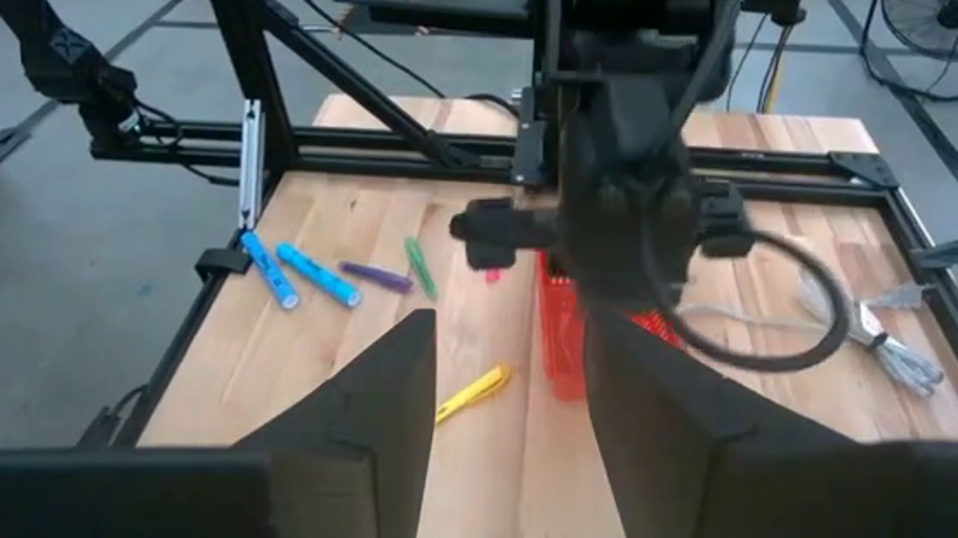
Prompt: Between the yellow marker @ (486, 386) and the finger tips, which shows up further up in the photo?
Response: The finger tips.

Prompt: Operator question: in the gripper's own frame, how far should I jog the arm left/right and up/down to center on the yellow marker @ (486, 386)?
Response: 0.014 m right, 0.250 m down.

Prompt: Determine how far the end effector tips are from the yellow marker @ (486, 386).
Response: About 0.415 m.

